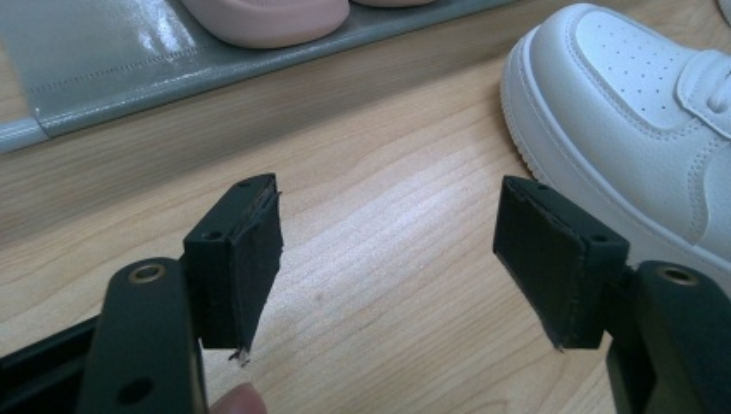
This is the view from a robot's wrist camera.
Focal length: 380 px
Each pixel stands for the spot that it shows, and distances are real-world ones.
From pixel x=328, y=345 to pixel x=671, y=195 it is 16.7 centimeters.
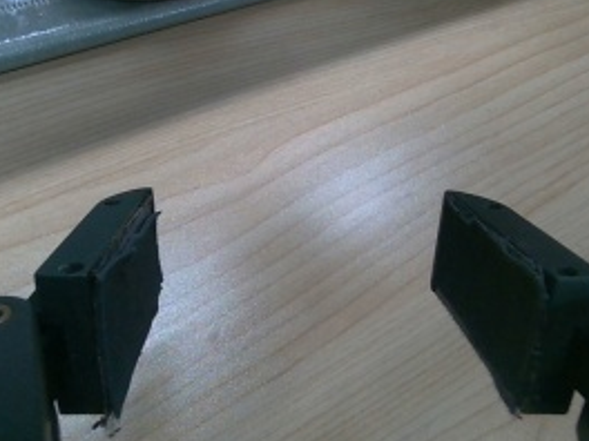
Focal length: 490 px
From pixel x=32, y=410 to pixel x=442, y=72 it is 22.4 centimeters.
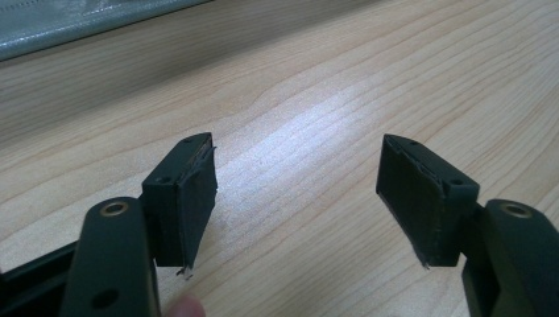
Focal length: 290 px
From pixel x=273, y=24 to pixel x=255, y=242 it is 13.3 centimeters.
